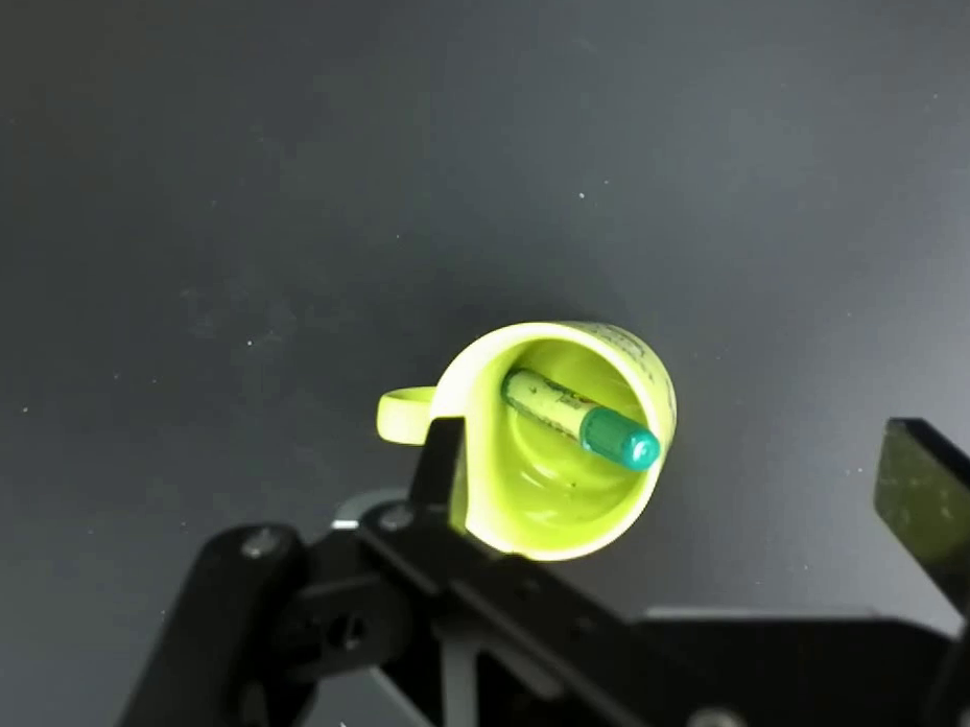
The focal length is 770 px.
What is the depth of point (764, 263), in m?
0.34
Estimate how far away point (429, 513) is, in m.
0.12
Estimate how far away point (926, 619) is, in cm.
33.5
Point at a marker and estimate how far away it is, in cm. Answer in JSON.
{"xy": [593, 425], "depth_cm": 27.2}
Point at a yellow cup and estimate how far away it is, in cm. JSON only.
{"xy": [556, 498], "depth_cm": 34.1}
